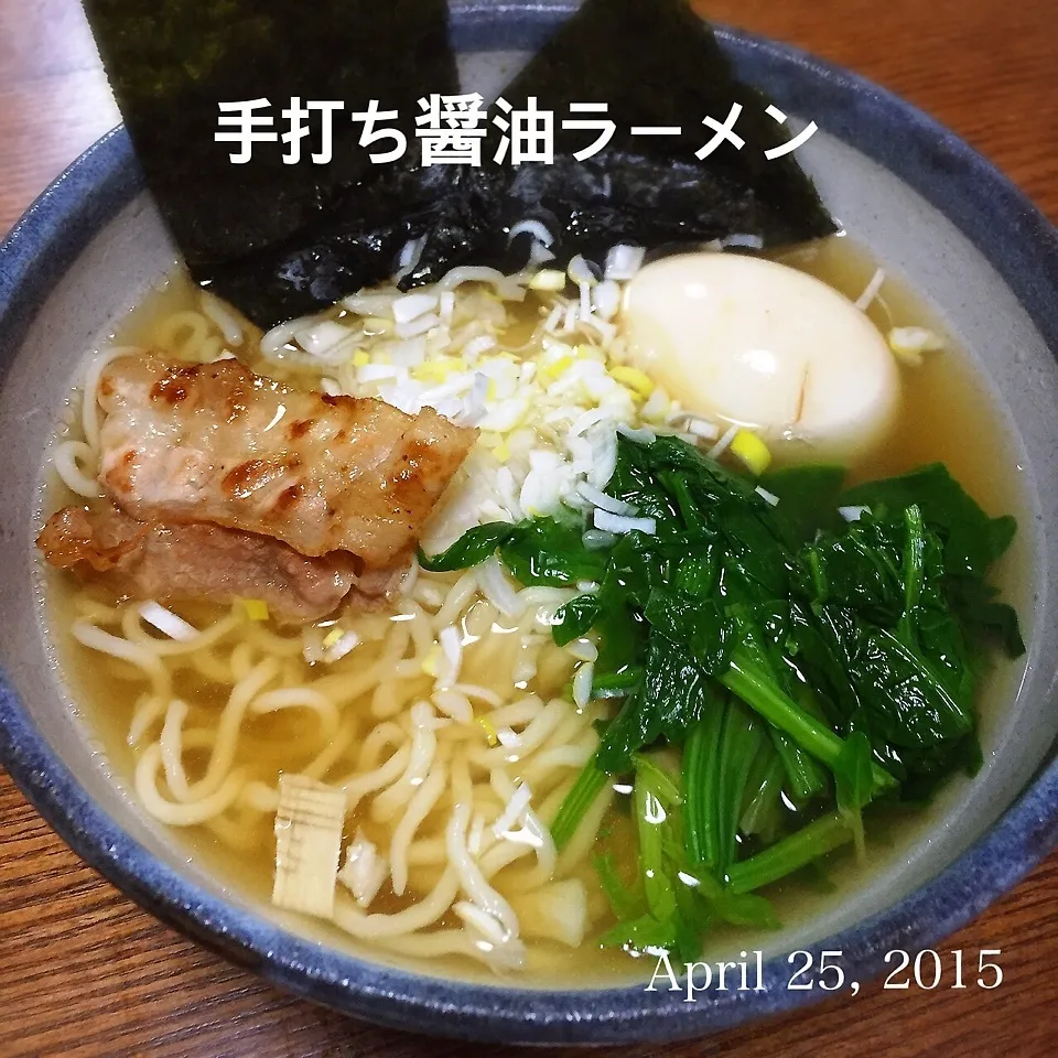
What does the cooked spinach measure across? 76 mm
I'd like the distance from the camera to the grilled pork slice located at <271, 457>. 258 mm
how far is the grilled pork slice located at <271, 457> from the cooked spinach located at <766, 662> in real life 95 mm
